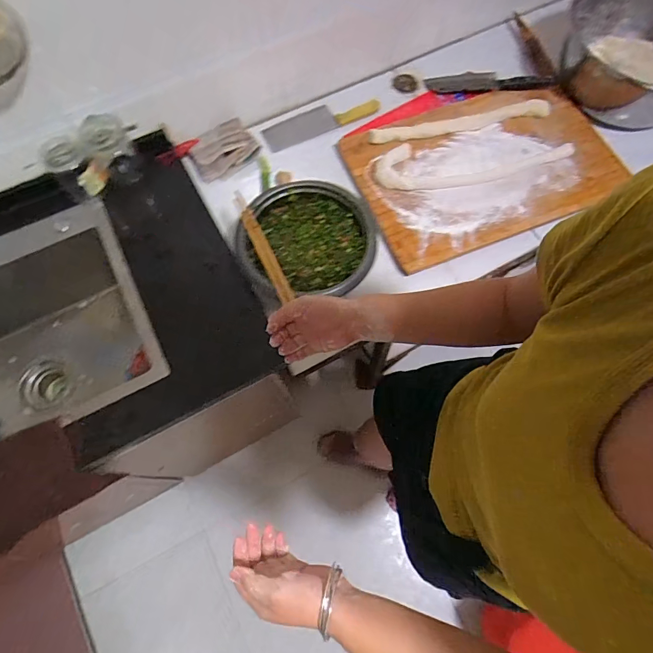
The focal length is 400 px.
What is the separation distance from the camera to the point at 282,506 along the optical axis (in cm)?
136.5

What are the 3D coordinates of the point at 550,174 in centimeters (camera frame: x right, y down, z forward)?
(49.0, -33.3, 87.6)

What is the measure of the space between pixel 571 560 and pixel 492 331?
0.276 meters

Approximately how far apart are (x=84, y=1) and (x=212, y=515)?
1.336 meters

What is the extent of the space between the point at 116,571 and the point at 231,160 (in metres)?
1.238

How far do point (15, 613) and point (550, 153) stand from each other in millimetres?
1776

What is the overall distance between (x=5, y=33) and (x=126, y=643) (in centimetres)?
150.1

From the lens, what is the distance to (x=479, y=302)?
0.477m

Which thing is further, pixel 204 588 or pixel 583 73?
pixel 204 588

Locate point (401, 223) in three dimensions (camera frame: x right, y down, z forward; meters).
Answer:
(0.157, -0.217, 0.840)

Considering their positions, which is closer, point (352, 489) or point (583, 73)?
point (583, 73)

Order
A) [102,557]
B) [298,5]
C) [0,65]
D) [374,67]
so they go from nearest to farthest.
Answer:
[0,65], [298,5], [374,67], [102,557]

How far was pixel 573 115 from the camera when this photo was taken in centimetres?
92.5

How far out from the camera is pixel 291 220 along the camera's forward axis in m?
0.776

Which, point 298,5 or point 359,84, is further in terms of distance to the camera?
point 359,84

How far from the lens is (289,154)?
93.8 centimetres

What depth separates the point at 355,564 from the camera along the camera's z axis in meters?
1.310

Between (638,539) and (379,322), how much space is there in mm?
315

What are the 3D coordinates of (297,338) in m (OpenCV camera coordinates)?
(-0.040, 0.018, 0.562)

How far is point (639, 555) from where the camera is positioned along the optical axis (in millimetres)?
219

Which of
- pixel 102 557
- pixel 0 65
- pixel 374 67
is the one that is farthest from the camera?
pixel 102 557

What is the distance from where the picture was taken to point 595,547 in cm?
24.2

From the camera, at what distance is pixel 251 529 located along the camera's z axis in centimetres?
45.0
